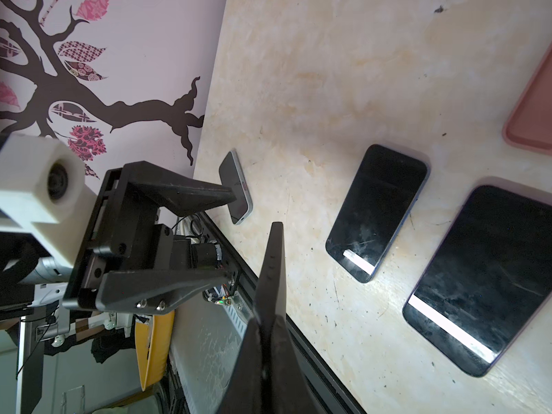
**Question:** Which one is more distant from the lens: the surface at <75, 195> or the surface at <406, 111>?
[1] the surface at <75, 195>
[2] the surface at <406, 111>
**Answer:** 2

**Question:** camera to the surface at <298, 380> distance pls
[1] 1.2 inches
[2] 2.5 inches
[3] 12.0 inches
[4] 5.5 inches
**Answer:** 2

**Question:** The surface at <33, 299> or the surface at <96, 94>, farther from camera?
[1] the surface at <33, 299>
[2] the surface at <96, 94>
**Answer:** 2

